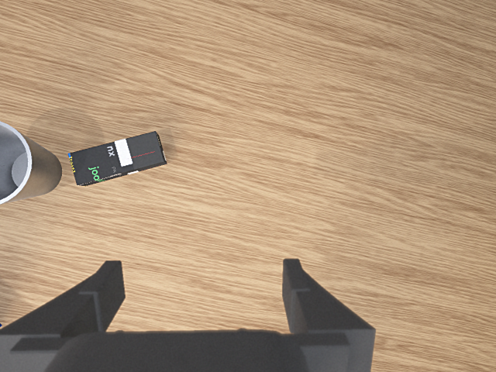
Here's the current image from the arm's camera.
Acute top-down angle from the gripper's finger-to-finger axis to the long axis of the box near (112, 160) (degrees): 16 deg
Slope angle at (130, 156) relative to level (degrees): 0 deg
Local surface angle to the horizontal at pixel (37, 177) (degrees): 82 deg
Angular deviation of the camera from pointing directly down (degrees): 8 deg
